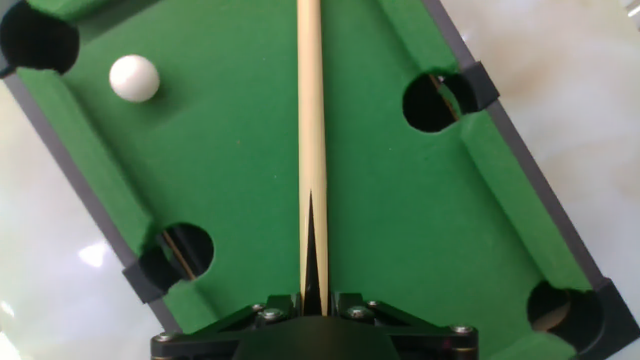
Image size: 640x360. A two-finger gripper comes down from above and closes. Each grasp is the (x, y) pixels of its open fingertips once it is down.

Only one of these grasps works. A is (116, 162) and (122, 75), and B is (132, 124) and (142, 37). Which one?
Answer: B

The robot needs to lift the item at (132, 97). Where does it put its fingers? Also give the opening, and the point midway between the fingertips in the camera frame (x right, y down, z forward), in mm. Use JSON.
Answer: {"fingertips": [[125, 119], [157, 43]], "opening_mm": 48, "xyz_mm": [-104, -54, 261]}

